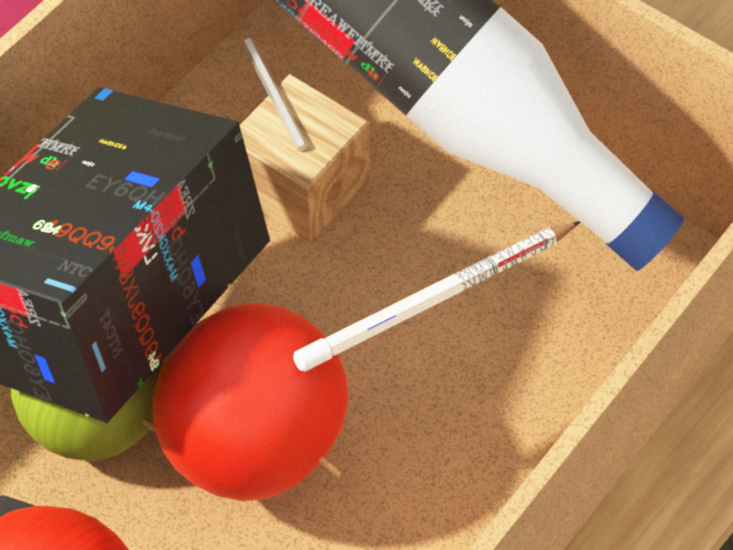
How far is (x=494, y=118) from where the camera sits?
2.344 feet

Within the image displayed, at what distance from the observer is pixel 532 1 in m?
0.797

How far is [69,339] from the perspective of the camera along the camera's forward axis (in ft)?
2.156

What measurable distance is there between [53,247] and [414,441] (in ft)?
0.646

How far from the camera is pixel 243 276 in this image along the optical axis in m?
0.823

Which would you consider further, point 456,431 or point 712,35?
point 712,35

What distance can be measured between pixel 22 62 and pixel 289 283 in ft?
0.523

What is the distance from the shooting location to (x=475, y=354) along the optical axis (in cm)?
80.1

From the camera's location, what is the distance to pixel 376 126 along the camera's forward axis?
86.8cm

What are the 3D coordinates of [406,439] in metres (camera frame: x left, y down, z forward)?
(-0.018, 0.073, 0.778)

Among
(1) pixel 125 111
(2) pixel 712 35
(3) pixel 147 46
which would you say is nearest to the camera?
(1) pixel 125 111

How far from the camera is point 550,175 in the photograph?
28.70 inches

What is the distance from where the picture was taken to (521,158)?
72.5 centimetres

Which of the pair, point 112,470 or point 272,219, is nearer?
point 112,470

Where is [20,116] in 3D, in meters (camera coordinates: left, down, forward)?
(0.153, -0.070, 0.781)

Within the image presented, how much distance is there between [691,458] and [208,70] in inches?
12.12

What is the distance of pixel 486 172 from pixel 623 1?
0.128 meters
